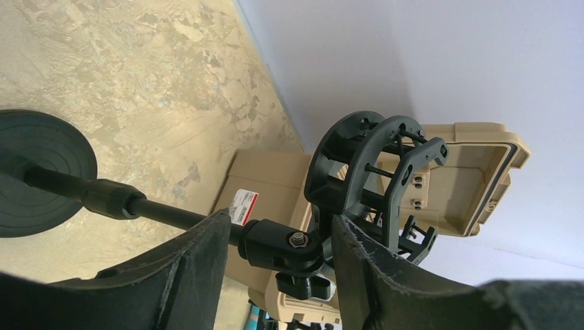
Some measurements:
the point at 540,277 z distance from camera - 33.4 inches.
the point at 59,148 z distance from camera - 10.4 inches.
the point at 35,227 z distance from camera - 10.2 inches.
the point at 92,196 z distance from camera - 7.7 inches.
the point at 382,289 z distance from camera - 2.5 inches.
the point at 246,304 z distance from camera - 24.4 inches.
